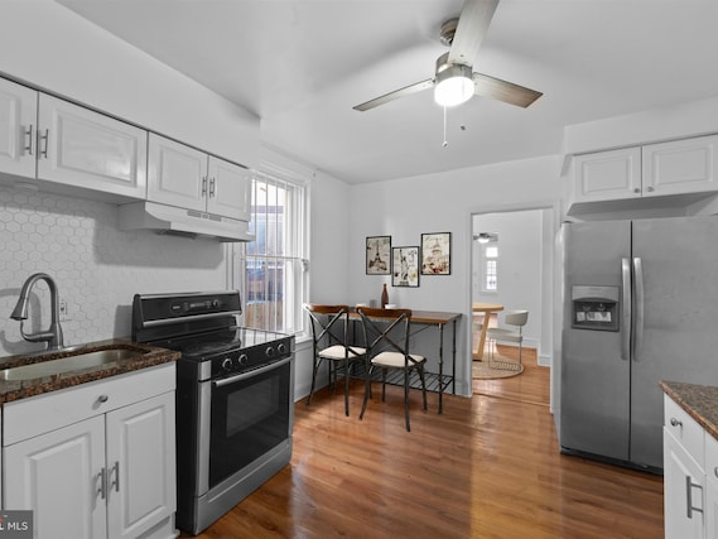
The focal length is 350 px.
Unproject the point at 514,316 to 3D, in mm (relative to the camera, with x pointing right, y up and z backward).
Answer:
(2256, -680, -5238)

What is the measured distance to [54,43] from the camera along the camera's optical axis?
4.97 ft

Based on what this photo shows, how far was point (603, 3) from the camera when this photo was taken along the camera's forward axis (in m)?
1.56

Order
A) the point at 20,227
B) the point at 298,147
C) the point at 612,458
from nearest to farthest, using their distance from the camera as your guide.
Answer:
1. the point at 20,227
2. the point at 612,458
3. the point at 298,147

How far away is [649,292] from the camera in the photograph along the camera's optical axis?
243cm

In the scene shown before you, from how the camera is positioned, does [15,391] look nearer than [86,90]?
Yes

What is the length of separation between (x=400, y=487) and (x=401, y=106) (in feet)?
8.30

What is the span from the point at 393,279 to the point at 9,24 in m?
3.67

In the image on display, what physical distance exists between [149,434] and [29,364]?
626mm

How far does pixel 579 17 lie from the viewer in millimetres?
1632

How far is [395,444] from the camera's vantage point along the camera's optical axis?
2736 millimetres

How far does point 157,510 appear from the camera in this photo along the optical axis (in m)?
1.64

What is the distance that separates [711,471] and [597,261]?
5.71 feet

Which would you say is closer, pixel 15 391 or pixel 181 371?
pixel 15 391

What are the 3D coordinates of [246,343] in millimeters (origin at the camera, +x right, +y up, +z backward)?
(-666, -439, -2074)

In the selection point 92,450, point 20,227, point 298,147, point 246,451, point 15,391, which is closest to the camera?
point 15,391

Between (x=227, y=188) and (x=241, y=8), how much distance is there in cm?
110

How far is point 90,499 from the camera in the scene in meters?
1.39

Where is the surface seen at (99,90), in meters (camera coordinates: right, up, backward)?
(-1.25, 0.86, -1.67)

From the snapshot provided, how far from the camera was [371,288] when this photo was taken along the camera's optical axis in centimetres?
450

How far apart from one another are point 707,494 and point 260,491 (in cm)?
205

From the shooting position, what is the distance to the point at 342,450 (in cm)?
264

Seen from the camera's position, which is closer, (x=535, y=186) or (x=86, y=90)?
(x=86, y=90)
